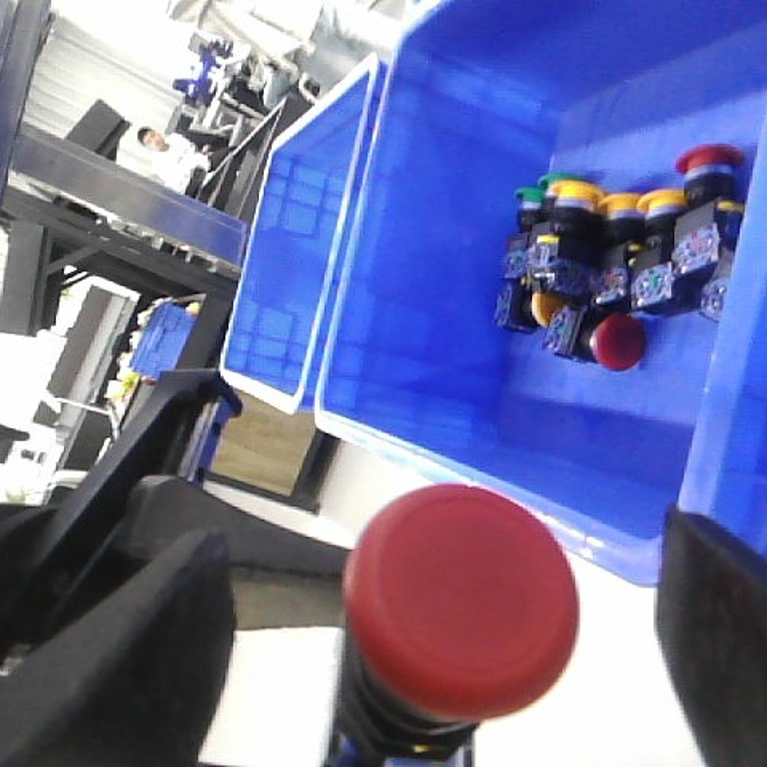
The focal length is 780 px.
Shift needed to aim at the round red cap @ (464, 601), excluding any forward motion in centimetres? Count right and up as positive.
(0.2, -0.5)
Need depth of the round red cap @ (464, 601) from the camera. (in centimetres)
12.0
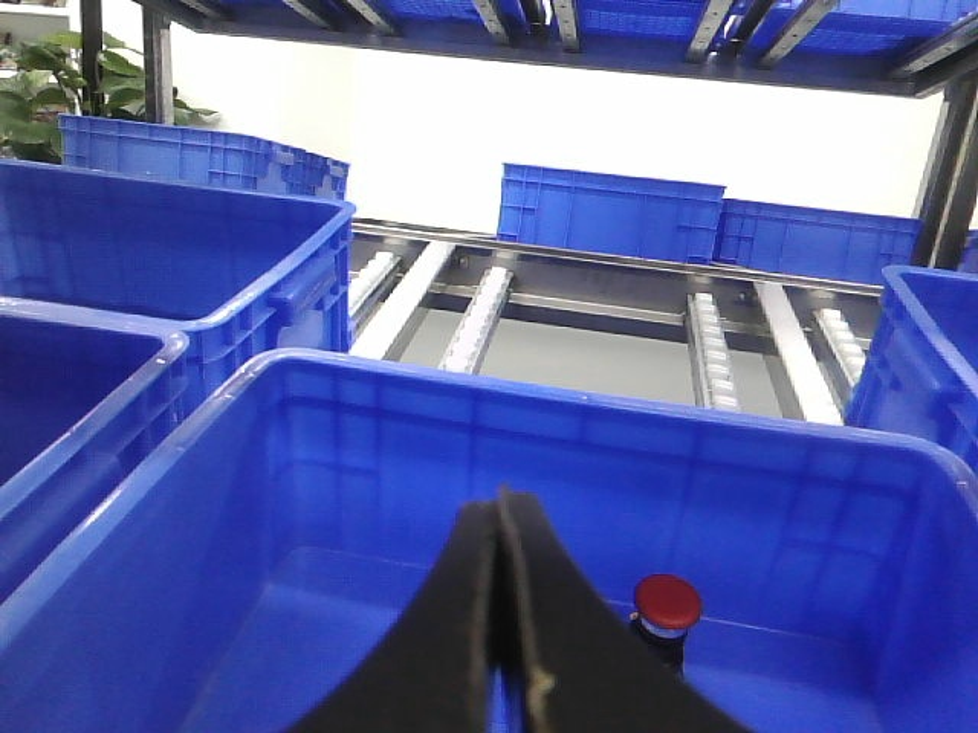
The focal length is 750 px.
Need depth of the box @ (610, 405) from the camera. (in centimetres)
46.2
